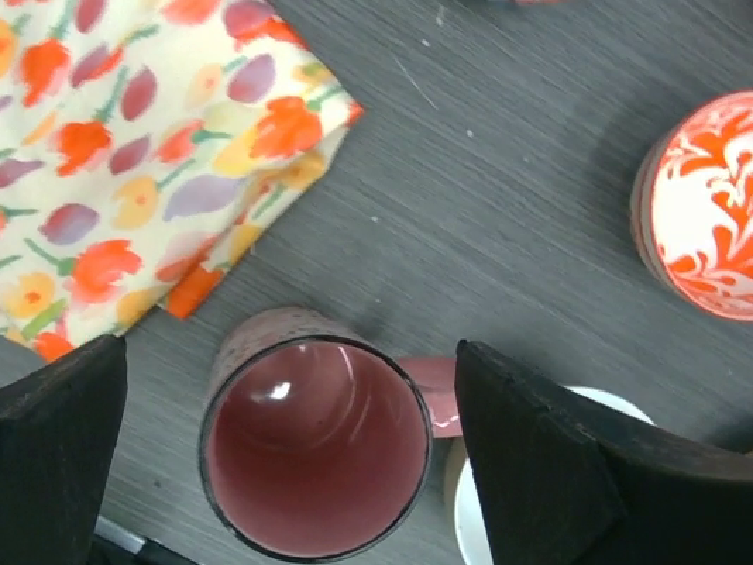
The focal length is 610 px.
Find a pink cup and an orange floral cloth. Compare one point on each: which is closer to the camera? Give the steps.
Pink cup: pixel (317, 450), depth ≈ 32.2 cm
Orange floral cloth: pixel (54, 126), depth ≈ 28.5 cm
Compare the depths: 28.5 < 32.2
Closer to the camera: orange floral cloth
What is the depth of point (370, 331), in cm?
34.2
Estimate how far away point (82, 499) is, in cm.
12.1
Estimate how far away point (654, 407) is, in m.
0.363
